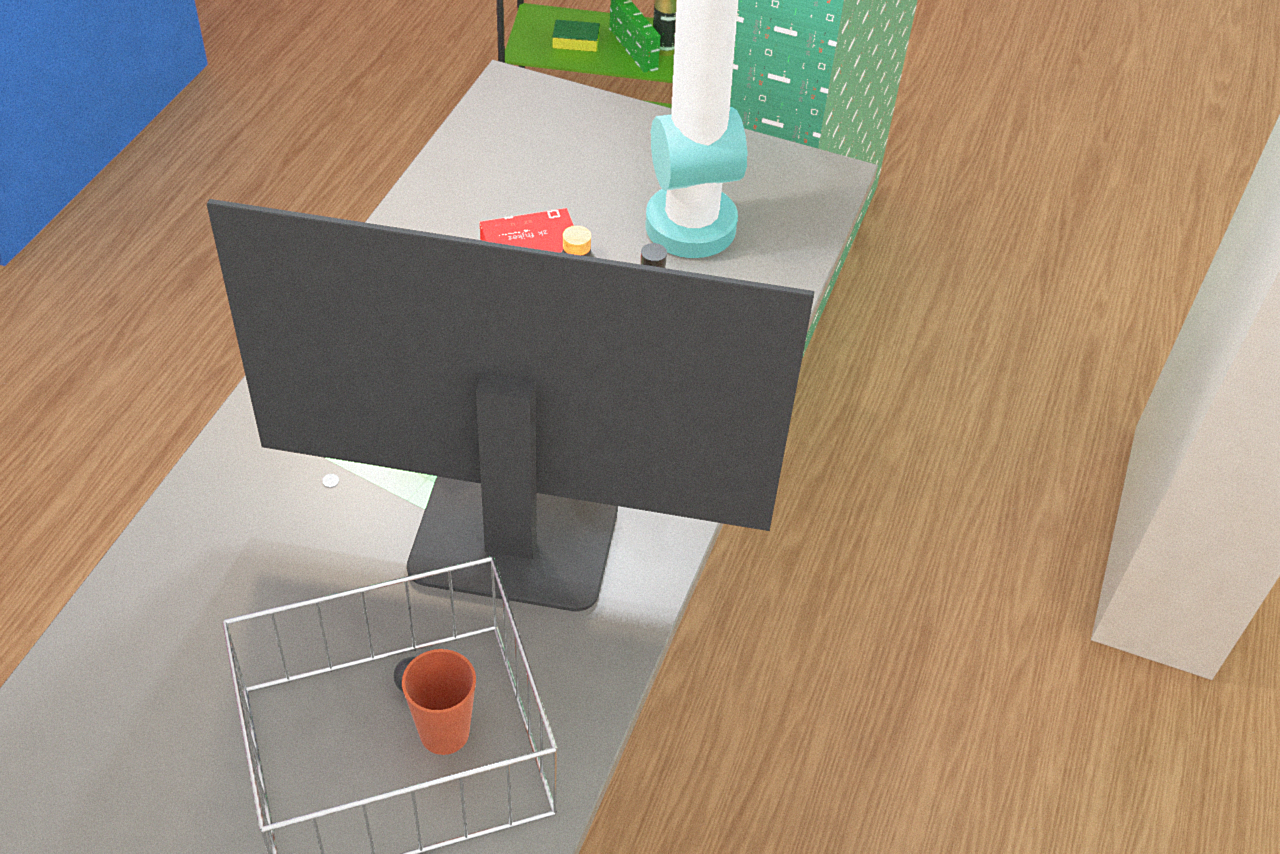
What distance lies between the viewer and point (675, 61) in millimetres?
1859

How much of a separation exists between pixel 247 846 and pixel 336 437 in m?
0.435

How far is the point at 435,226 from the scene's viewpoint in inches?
80.45

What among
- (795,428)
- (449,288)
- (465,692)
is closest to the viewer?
(449,288)

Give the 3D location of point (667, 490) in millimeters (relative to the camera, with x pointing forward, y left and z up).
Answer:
(1575, -29, -68)

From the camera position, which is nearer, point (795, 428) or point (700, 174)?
point (700, 174)

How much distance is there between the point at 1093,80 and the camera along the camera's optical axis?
3913 millimetres

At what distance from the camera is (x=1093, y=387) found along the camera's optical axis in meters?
3.171

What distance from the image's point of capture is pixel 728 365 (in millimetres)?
1416

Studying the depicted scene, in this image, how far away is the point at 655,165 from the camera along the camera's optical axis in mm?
1984

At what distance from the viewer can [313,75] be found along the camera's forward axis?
376.6cm

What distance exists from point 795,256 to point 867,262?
4.604 ft

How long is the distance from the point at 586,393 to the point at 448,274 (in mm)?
192

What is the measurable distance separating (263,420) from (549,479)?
0.319m

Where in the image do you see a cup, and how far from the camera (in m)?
[440, 690], 1.515 m

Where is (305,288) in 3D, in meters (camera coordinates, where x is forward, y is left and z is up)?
(1.437, 0.327, 0.135)

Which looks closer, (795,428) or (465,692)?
(465,692)

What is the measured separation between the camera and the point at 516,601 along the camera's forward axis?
5.370 ft
